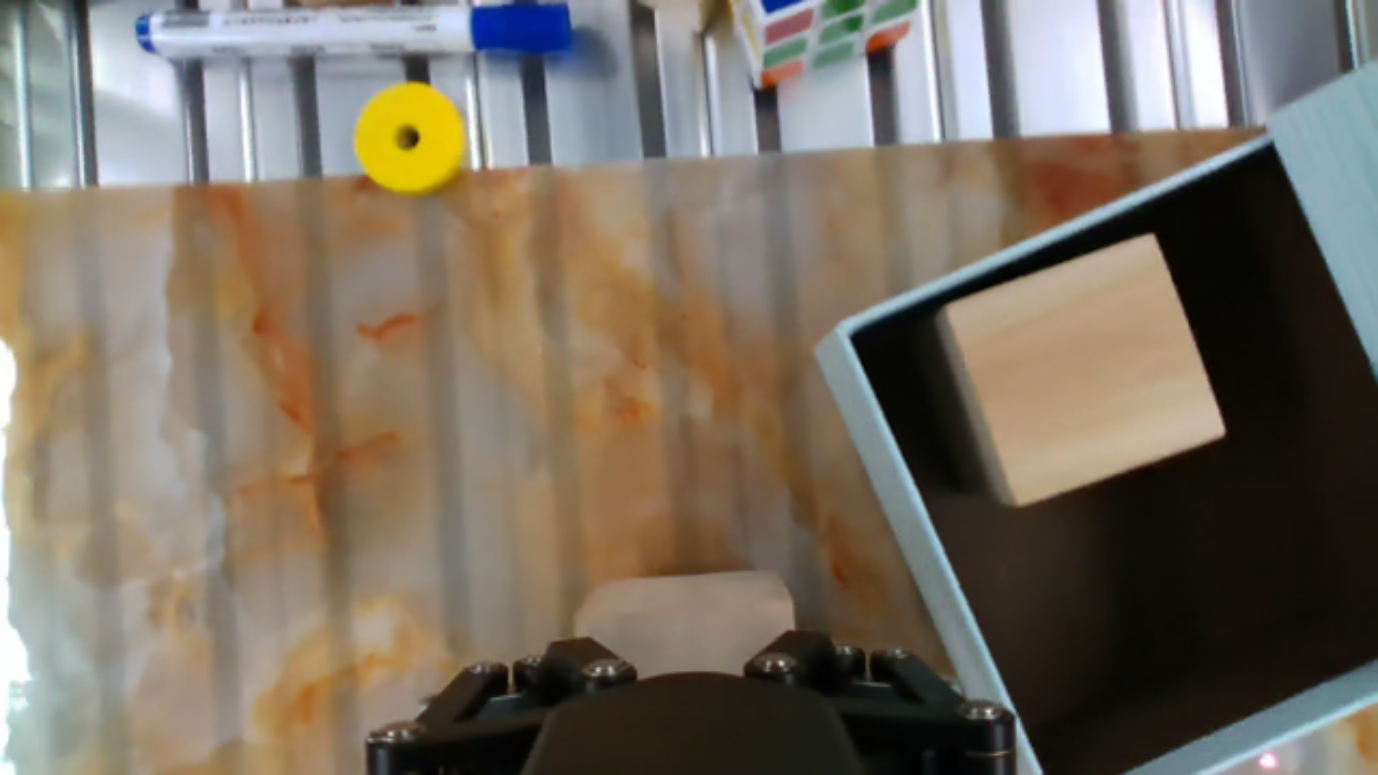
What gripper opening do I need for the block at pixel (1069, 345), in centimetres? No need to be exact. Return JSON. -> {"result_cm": 6}
